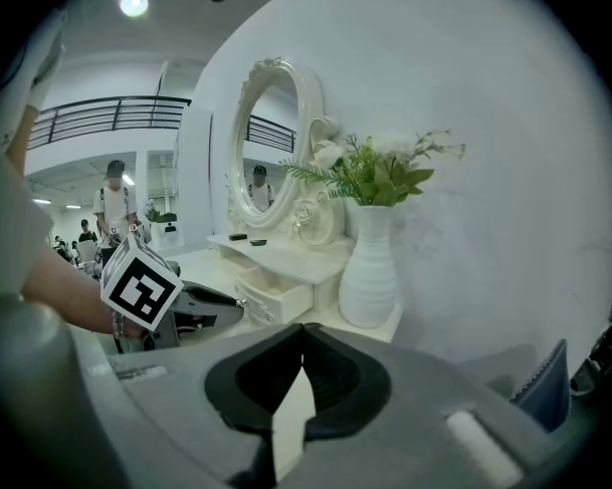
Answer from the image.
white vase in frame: yes
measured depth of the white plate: no white plate in this image
